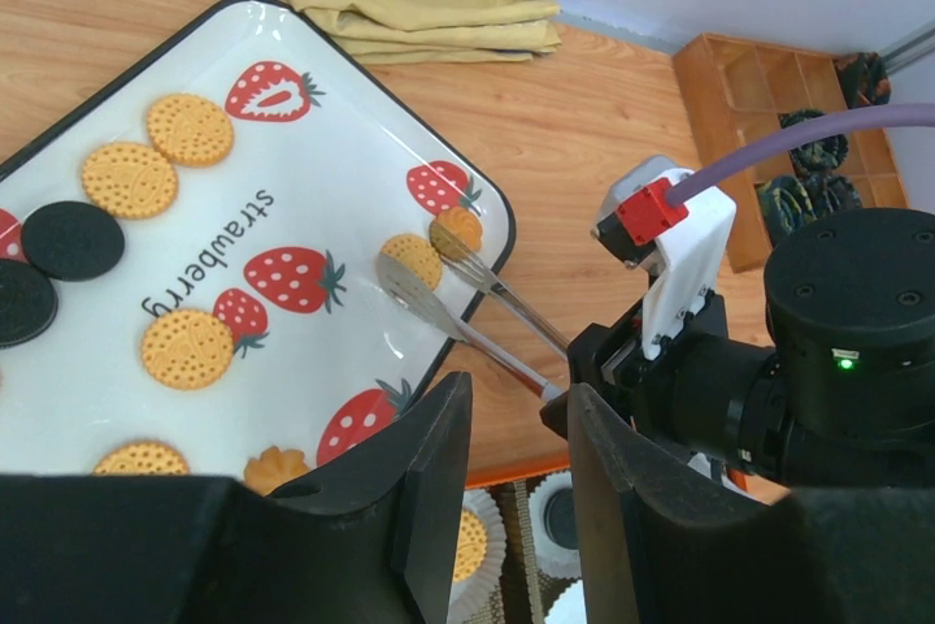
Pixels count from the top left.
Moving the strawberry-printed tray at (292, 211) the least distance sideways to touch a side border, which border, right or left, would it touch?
left

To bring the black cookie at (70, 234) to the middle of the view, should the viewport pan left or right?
left

